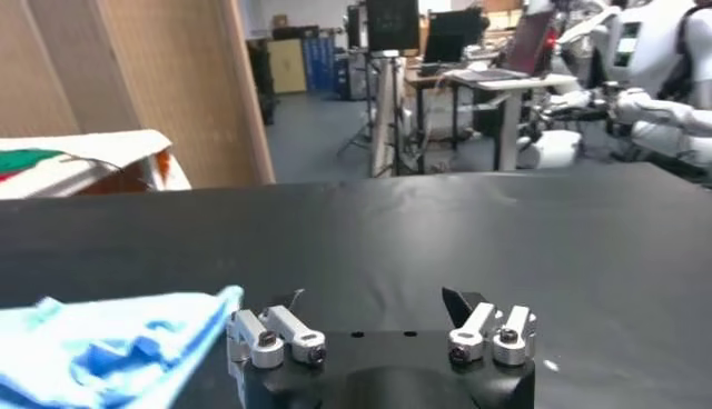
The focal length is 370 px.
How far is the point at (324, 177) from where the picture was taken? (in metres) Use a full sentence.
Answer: From where the picture was taken, the point at (324, 177) is about 3.023 m away.
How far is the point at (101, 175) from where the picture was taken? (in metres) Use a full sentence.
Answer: From where the picture was taken, the point at (101, 175) is about 0.976 m away.
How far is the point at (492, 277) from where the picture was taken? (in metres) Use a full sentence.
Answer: From where the picture was taken, the point at (492, 277) is about 0.355 m away.
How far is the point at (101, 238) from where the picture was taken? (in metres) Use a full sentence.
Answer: From where the picture was taken, the point at (101, 238) is about 0.502 m away.
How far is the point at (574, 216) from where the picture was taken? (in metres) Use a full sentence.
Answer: From where the picture was taken, the point at (574, 216) is about 0.444 m away.
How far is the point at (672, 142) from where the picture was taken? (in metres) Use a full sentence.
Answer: From where the picture was taken, the point at (672, 142) is about 1.476 m away.
